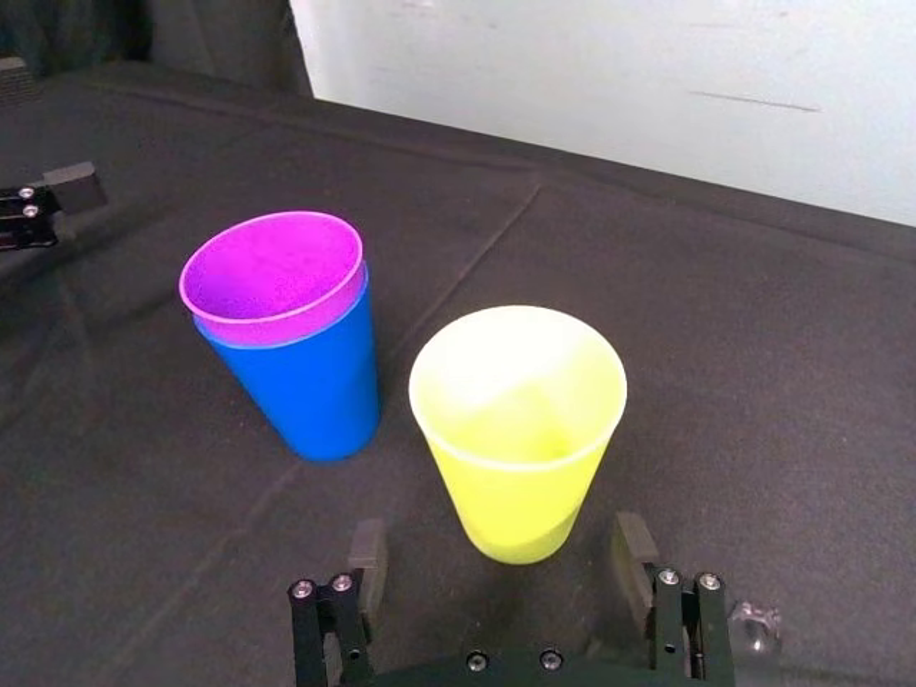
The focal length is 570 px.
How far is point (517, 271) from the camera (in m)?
0.33
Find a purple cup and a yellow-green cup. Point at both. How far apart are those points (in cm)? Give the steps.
Purple cup: at (281, 275), depth ≈ 23.0 cm
Yellow-green cup: at (517, 385), depth ≈ 20.8 cm
Offset in the image plane ≈ 10.4 cm
Depth offset = 23.0 - 20.8 = 2.2 cm
Distance = √(offset in the image plane² + depth offset²) = √(10.4² + 2.2²) = 10.6 cm
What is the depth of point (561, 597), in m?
0.20
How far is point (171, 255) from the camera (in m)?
0.37
